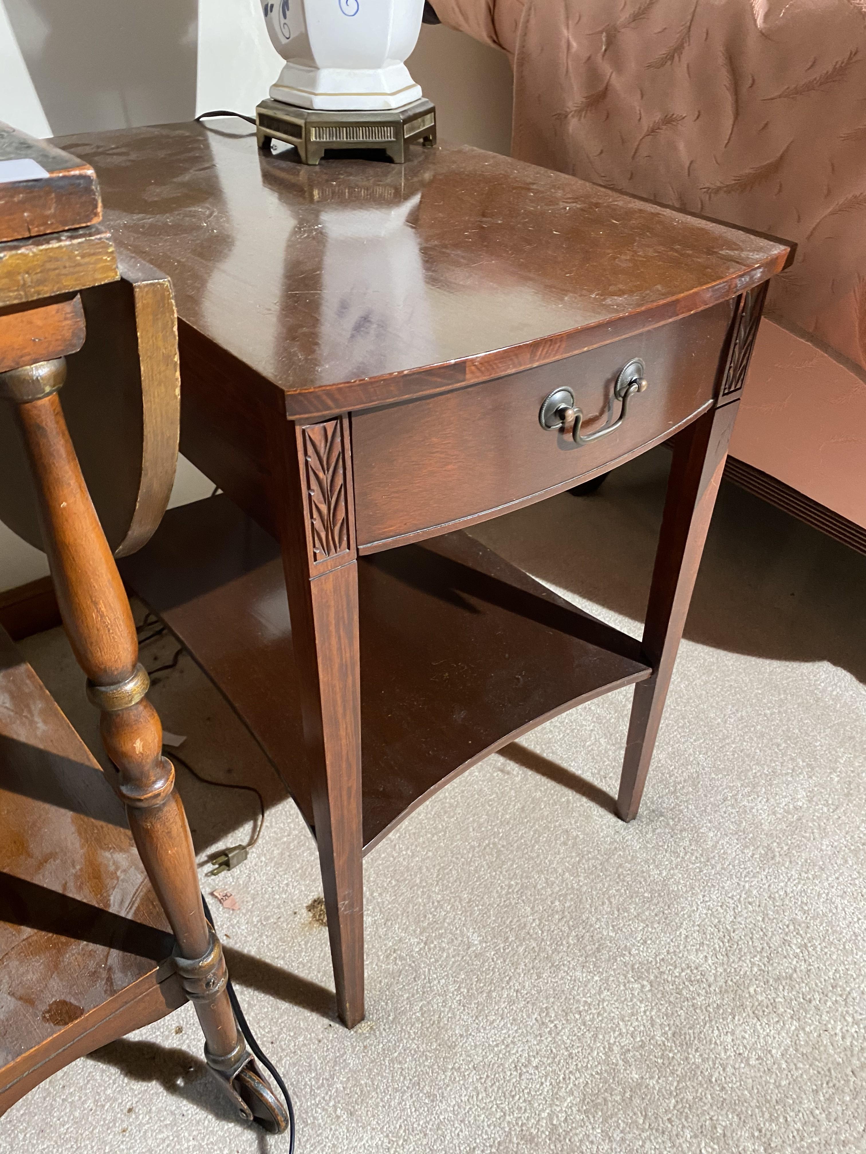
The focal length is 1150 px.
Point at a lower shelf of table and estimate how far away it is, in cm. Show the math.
Location: (412, 650)
Endpoints: (126, 581), (643, 677)
Span in pixels = sqrt((643 - 126)^2 + (677 - 581)^2) = 526 px
Physical span: about 60.1 cm
Depth = focal length * physical span / span in pixels = 1150 * 60.1 / 526 = 131.4 cm
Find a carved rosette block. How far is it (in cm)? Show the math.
Location: (326, 489)
Endpoints: (325, 421), (328, 560)
Span in pixels = sqrt((328 - 325)^2 + (560 - 421)^2) = 139 px
Physical span: about 10.2 cm
Depth = focal length * physical span / span in pixels = 1150 * 10.2 / 139 = 84.4 cm
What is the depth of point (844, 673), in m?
1.701
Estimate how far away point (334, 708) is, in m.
0.983
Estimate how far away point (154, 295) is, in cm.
74.2
